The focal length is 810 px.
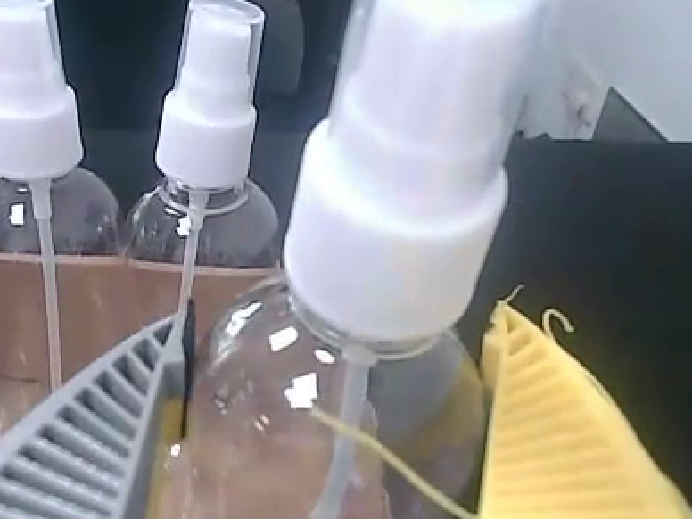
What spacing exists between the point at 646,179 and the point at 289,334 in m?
0.424

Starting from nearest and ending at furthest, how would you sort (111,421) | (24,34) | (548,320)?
(111,421) < (24,34) < (548,320)

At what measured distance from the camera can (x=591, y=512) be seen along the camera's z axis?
0.298ft

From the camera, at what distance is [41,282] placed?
0.225 m

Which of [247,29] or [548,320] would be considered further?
[548,320]

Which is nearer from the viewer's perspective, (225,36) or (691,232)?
(225,36)

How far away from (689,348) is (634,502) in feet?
0.950

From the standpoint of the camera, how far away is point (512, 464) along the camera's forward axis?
9.9 centimetres

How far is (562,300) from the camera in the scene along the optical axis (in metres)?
0.377

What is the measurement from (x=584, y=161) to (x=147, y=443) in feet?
1.443

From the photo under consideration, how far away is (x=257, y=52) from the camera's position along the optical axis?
187mm

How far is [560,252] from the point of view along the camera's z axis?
411 millimetres

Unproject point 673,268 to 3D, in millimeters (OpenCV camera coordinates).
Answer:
(160, 4, 409)

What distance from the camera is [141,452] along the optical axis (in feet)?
0.323

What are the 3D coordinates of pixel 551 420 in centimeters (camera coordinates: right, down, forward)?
(2.6, 2.0, 10.5)

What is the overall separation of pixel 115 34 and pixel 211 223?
0.495 m

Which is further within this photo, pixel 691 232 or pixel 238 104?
pixel 691 232

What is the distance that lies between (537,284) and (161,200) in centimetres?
22.8

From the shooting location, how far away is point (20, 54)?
0.569 ft

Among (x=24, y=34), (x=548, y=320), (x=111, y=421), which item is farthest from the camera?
(x=548, y=320)

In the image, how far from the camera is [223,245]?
8.33 inches

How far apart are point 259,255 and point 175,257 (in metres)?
0.022

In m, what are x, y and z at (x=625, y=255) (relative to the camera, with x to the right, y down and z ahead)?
(0.139, -0.002, 0.414)
